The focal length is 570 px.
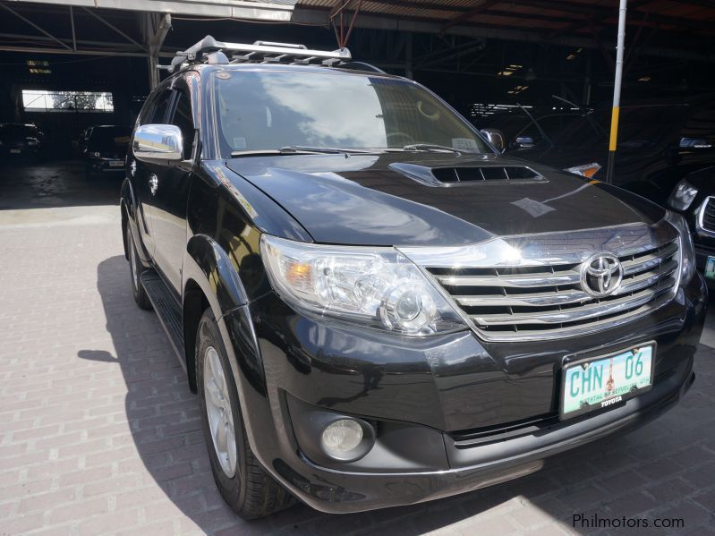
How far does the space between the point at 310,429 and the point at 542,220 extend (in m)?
1.04

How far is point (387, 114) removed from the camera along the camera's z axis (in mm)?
3182

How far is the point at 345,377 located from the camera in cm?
160

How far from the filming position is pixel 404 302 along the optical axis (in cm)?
168

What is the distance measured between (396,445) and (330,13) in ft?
33.6

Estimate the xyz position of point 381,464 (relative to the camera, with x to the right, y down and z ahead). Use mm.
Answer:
(71, 575, 1666)

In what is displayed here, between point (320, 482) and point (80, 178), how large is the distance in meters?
18.5

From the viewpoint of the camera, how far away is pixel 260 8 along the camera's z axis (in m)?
10.3

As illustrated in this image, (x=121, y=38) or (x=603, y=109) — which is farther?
(x=121, y=38)

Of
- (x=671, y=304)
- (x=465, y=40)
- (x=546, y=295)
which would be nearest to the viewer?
(x=546, y=295)

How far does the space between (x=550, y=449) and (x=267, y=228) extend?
3.80 ft

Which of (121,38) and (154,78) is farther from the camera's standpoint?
(121,38)

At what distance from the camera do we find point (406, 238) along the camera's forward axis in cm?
177

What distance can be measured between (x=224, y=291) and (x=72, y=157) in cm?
3009

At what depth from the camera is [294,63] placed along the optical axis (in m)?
3.70

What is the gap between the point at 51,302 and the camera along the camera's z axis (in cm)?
511

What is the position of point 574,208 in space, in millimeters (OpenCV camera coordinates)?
(808, -224, 2131)

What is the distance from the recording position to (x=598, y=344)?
6.12 ft

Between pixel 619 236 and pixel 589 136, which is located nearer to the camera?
pixel 619 236

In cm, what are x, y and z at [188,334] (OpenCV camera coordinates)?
(-76, 30, 257)

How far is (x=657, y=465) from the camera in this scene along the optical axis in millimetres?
2510

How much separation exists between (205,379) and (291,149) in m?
1.11

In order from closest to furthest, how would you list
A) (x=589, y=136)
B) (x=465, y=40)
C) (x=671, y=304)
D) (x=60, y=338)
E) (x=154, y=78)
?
(x=671, y=304), (x=60, y=338), (x=589, y=136), (x=154, y=78), (x=465, y=40)
